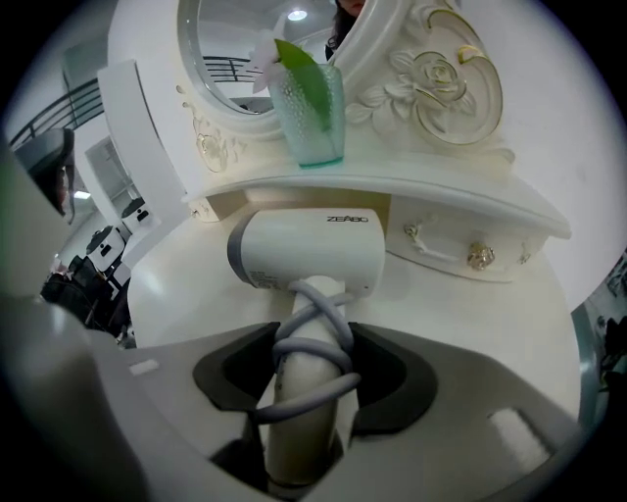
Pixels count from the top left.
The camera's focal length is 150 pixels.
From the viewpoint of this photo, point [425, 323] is 10.3 cm away.
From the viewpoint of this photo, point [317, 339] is 7.3 cm away.
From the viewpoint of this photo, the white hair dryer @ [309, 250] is 9.8 cm away.
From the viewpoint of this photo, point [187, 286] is 18.6 cm away.
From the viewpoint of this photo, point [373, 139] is 17.1 cm away.
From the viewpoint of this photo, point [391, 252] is 15.7 cm away.
